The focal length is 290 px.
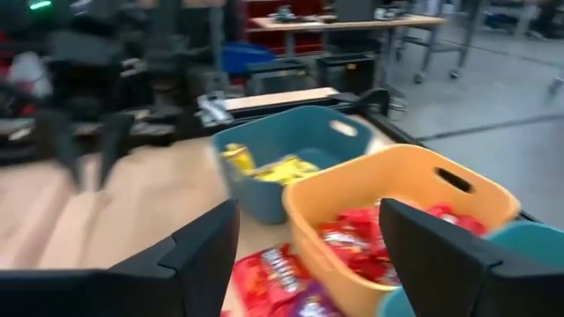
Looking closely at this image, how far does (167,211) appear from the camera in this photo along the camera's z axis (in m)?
0.381

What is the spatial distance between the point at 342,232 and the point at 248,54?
239.6cm

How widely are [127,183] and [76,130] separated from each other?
0.178 meters

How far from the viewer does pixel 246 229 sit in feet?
1.160

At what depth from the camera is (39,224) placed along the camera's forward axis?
0.362 meters

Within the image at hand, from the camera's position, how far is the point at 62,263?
12.24 inches

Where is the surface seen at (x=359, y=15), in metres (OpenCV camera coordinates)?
(0.641, -1.226, 2.418)

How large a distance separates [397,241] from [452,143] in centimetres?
261.7

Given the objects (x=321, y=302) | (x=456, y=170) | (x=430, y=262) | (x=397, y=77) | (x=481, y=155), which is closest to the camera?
(x=430, y=262)

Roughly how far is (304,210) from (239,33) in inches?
118.03

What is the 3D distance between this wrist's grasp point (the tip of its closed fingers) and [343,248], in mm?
197

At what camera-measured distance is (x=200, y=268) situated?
0.069 meters

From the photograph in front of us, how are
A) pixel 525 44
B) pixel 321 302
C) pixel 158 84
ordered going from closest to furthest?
pixel 321 302 → pixel 158 84 → pixel 525 44

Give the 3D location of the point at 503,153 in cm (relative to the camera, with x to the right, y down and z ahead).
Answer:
(167.4, -5.2, 217.3)

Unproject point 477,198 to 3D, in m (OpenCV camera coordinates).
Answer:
(0.207, 0.041, 0.306)

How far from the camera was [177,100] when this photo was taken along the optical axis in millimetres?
515

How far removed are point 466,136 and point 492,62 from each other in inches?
110.21

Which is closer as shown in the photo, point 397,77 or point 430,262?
point 430,262

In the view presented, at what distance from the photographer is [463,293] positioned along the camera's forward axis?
0.210 feet

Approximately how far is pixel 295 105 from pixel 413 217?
580mm

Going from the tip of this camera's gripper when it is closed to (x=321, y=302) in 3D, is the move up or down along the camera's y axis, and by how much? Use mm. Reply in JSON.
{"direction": "down", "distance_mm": 108}

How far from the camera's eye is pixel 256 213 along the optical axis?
35.3 centimetres

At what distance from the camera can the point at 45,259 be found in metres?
0.317

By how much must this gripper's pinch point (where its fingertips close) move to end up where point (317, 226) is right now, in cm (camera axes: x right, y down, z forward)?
(2.9, 5.9, 22.9)

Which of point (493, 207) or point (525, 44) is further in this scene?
point (525, 44)

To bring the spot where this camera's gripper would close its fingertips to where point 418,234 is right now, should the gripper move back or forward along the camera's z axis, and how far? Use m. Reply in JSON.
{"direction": "back", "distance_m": 0.028}

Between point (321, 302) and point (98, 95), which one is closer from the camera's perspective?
point (321, 302)
